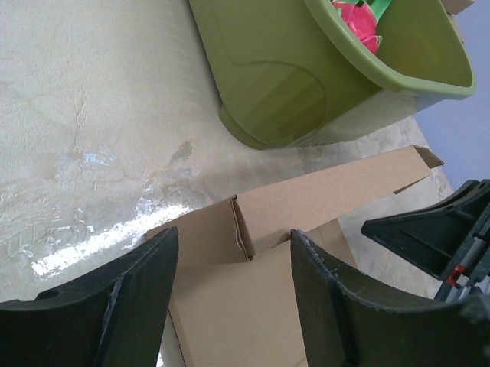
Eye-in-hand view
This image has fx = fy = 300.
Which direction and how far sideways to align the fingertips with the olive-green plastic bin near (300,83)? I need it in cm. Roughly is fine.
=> That's 5 cm right.
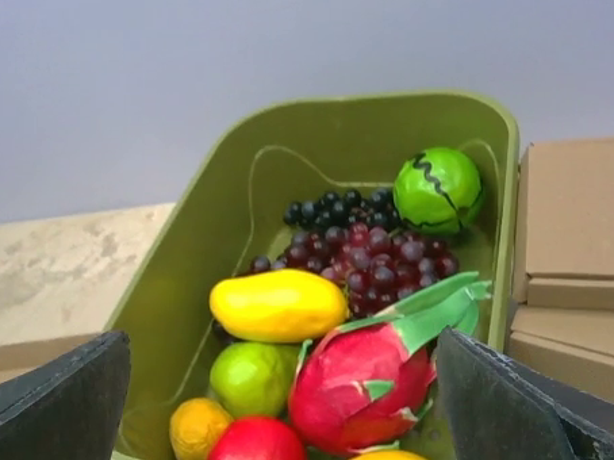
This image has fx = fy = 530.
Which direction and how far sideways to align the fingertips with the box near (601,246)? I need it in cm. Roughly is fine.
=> That's 19 cm right.
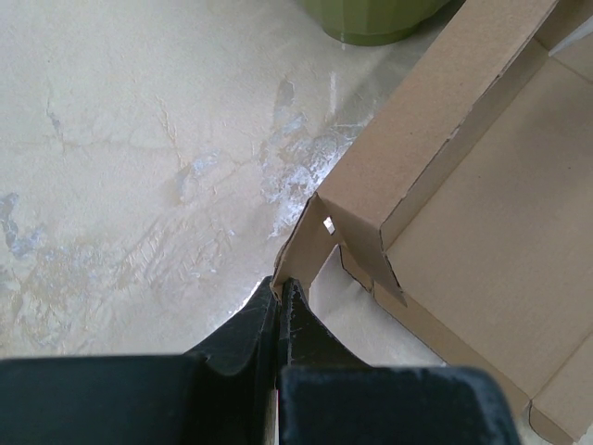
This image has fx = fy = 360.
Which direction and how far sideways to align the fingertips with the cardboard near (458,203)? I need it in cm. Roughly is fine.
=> That's 11 cm right.
